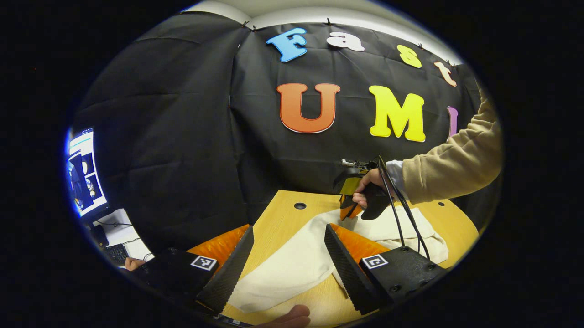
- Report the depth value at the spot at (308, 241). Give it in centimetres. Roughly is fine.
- 37 cm
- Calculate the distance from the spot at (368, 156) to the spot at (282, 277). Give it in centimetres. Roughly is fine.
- 65 cm
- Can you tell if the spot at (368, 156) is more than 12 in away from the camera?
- yes
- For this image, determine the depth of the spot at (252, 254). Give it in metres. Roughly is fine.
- 0.32 m
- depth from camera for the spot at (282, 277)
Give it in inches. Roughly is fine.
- 9 in
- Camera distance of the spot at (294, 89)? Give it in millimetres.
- 643 mm
